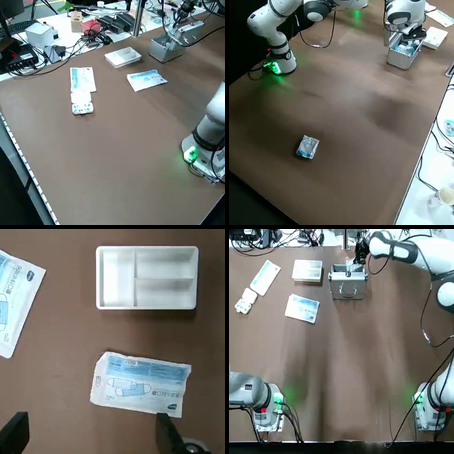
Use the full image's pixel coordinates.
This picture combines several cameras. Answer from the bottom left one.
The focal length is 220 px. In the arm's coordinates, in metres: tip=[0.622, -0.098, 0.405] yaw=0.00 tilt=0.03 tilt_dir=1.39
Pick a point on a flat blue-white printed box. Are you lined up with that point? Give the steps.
Flat blue-white printed box: pixel (141, 384)
Going straight down, the gripper lands at: (103, 349)
Error right in the image ~ 0.096 m
Error up in the image ~ -0.087 m
Image right, in the arm's axes = (cos(yaw), sin(yaw)) = (cos(0.00), sin(0.00)) = (1.000, 0.000)
Image up, in the arm's axes = (-sin(yaw), cos(yaw)) = (0.000, 1.000)
Move = error right * image right + error up * image up = 0.096 * (1.000, 0.000) + (-0.087) * (0.000, 1.000) = (0.096, -0.087) m
Goal = tip + move = (0.622, -0.098) + (0.096, -0.087) = (0.718, -0.185) m
Length of the move = sqrt(0.096**2 + (-0.087)**2) = 0.130 m
Lined up (within 0.02 m)? 0.130 >= 0.02, so no
